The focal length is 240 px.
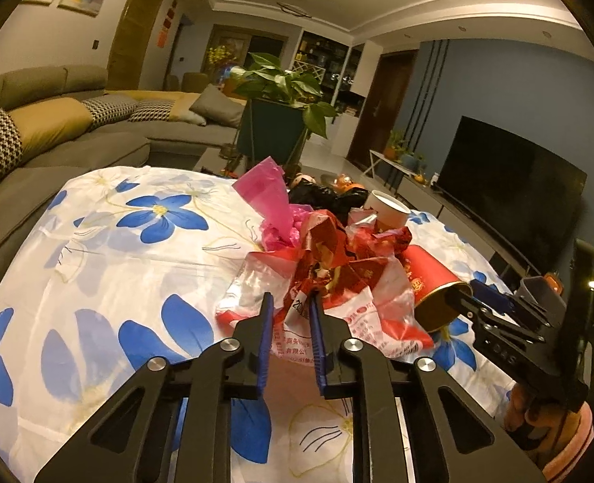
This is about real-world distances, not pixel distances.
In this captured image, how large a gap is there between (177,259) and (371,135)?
13.884 feet

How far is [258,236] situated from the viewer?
0.249 meters

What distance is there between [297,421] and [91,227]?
0.233 meters

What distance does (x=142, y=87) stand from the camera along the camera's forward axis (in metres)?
2.374

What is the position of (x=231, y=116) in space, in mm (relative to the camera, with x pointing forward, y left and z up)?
(1649, 505, 971)

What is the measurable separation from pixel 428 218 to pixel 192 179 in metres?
0.512

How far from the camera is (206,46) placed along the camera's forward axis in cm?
336.1

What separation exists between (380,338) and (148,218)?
221 millimetres

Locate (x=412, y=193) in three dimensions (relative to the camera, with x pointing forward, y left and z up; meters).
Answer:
(2.206, -1.168, 0.480)

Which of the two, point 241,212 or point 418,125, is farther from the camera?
point 418,125

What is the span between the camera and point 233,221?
0.255m

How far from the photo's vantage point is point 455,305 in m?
0.178

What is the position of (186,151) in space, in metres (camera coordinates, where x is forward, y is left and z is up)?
(1.300, 0.680, 0.552)

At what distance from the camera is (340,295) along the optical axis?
138mm

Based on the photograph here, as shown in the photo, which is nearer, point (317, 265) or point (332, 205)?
point (317, 265)

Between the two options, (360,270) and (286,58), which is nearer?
(360,270)

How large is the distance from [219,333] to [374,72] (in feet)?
16.339

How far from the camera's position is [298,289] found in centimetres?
11.7

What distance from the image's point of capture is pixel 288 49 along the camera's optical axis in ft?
12.193

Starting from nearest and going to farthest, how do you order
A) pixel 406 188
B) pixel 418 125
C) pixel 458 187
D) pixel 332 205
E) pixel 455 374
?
pixel 455 374 → pixel 332 205 → pixel 458 187 → pixel 406 188 → pixel 418 125

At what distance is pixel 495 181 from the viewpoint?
147.4 centimetres

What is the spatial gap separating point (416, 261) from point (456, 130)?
2.472 metres

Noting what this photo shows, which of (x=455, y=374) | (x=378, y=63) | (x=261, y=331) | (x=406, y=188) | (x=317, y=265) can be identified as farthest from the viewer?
(x=378, y=63)
